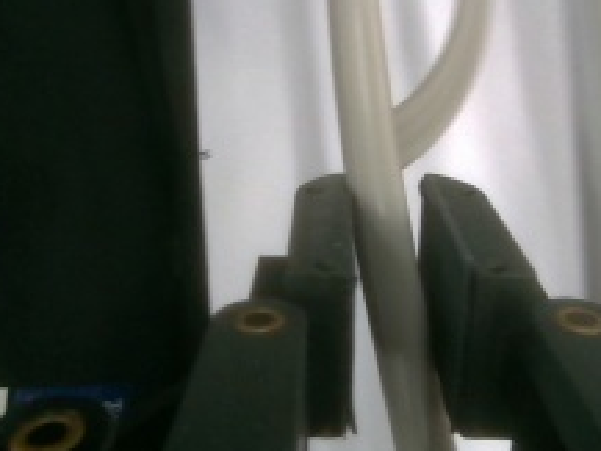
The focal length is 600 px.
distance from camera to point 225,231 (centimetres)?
Estimated at 19.2 cm.
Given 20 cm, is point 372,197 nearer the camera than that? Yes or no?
Yes
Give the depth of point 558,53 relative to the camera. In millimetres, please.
174 mm from the camera.
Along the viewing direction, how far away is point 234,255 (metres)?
Around 0.190 m.
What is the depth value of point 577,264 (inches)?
Looks like 6.4 in.
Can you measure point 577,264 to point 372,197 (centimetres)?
Straight line: 9.6 cm.
